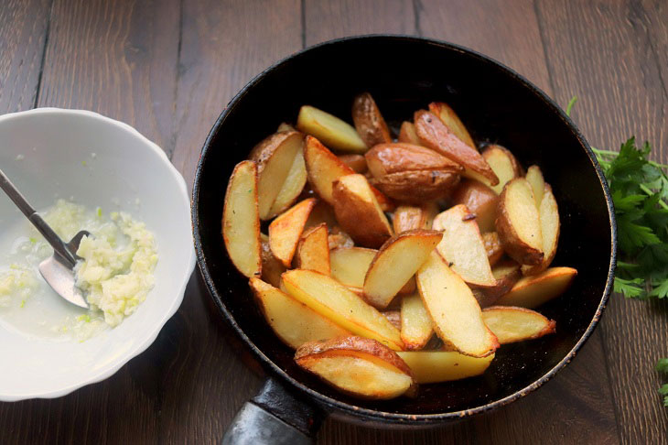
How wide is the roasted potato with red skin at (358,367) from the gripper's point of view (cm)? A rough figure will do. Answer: 3
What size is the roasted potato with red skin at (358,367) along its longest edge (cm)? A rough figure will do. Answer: 7
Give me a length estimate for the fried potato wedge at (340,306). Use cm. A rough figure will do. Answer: 8
